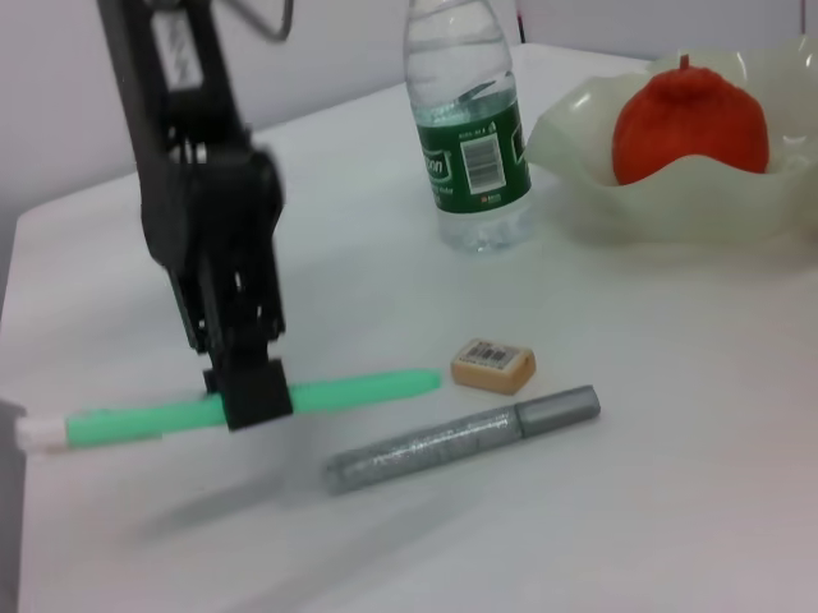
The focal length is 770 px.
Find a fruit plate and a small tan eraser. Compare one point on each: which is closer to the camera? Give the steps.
Fruit plate: at (699, 198), depth ~ 37.1 cm
Small tan eraser: at (492, 367), depth ~ 33.7 cm
Depths: 33.7 < 37.1
Closer to the camera: small tan eraser
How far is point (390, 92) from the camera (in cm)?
85.9
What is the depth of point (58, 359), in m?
0.472
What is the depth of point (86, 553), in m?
0.314
